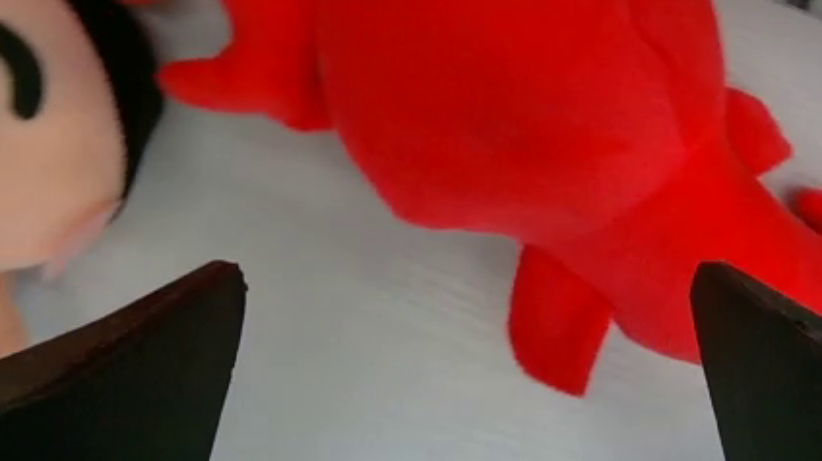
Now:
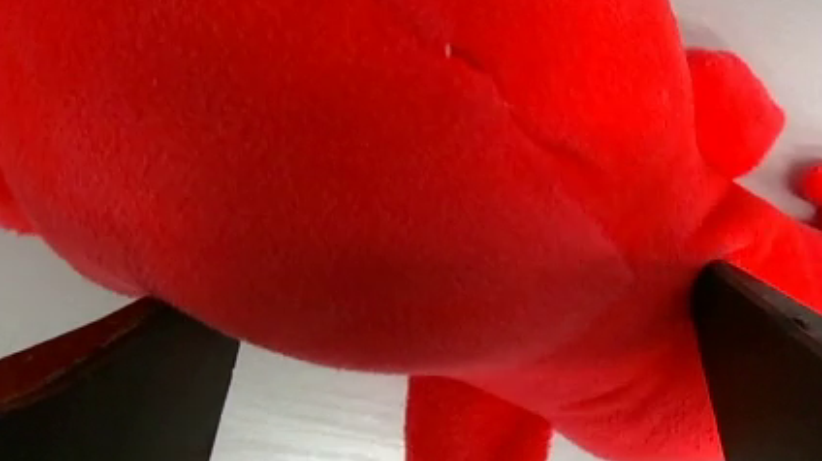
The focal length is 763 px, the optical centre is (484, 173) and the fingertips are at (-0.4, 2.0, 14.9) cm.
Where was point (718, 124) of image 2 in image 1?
[742, 137]
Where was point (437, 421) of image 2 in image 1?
[535, 286]
